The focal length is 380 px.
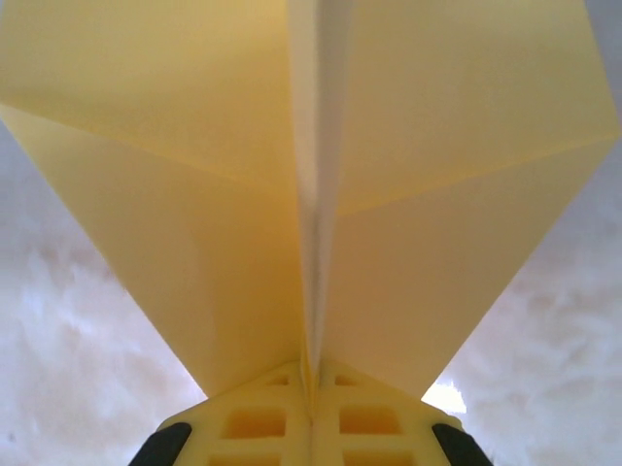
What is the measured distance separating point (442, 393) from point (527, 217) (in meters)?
0.07

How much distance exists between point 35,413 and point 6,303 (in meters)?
0.06

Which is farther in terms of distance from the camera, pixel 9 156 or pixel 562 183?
pixel 9 156

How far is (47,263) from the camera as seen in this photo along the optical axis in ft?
0.57

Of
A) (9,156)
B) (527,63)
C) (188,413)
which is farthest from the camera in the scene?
(9,156)

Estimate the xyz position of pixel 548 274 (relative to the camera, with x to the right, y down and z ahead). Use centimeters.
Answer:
(8.4, 1.3, 13.5)

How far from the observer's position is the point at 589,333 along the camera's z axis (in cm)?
13.5

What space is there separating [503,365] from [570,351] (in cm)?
2.3

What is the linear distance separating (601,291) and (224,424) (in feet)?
0.44

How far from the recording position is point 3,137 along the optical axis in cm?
16.8

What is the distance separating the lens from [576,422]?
0.14 meters

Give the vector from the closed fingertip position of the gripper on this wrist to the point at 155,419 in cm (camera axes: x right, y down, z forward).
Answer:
(-7.3, 4.9, 8.2)

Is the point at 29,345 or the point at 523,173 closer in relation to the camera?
the point at 523,173

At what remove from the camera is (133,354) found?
172 millimetres

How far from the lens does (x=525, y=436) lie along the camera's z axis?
145 millimetres

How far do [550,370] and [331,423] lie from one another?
115 millimetres

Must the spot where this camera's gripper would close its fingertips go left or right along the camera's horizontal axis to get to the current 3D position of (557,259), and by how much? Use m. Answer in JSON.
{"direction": "right", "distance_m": 0.086}

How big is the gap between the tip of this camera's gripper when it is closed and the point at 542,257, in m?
0.10

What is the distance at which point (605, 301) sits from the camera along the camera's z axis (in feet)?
0.43

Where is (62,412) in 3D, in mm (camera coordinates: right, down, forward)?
(-122, 86, 185)

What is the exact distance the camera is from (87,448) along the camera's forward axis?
186mm

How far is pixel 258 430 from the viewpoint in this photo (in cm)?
7.3

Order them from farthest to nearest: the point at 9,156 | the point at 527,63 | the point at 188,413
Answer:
the point at 9,156
the point at 527,63
the point at 188,413

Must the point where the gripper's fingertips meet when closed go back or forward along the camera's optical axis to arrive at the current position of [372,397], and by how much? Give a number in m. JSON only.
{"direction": "back", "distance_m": 0.021}

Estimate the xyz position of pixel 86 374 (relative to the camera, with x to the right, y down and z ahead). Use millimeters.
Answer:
(-107, 65, 179)

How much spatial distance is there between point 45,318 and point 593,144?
0.777 feet

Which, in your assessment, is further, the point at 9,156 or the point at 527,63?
the point at 9,156
